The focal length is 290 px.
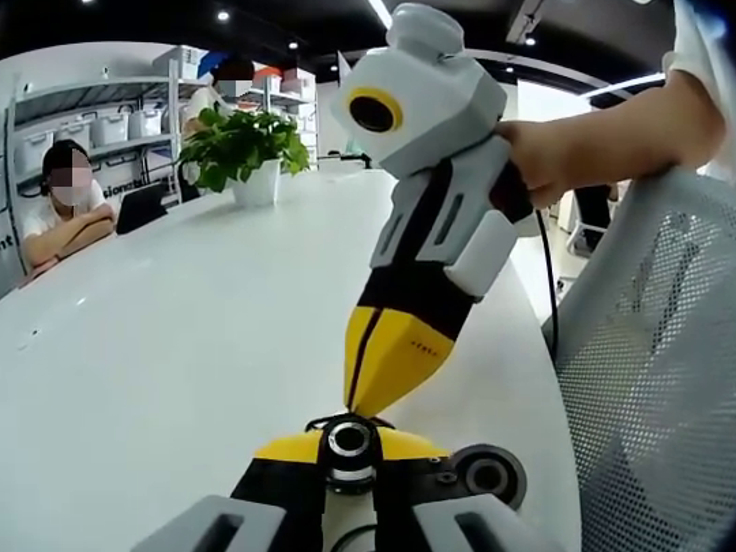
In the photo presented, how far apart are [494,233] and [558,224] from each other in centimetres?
489.3

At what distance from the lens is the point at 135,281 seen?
326 mm

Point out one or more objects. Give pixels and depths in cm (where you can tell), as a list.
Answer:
- thin black rubber ring [322, 421]
- small metal wheel [349, 443]: 12.0 cm
- potted plant [240, 145]: 63.3 cm
- mesh chair [680, 378]

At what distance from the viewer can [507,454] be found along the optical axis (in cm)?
10.3

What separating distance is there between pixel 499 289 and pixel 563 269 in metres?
2.693

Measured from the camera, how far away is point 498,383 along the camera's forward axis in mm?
169

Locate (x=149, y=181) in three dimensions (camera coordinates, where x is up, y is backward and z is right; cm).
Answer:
(97.3, -211.3, -210.8)

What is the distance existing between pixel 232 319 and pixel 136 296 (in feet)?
0.581

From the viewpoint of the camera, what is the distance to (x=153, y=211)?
2.557ft

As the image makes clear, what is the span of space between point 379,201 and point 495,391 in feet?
2.078

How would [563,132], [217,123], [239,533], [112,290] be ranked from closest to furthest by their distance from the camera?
[239,533] → [563,132] → [112,290] → [217,123]

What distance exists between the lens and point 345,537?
8.5cm

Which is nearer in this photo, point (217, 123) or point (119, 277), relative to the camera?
point (119, 277)

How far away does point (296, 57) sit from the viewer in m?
3.751

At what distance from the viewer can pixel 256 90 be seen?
279.8 cm

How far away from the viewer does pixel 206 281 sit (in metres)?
0.317

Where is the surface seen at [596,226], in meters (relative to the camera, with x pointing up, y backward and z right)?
(0.337, -1.360, 1.412)

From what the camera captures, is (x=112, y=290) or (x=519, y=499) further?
(x=112, y=290)
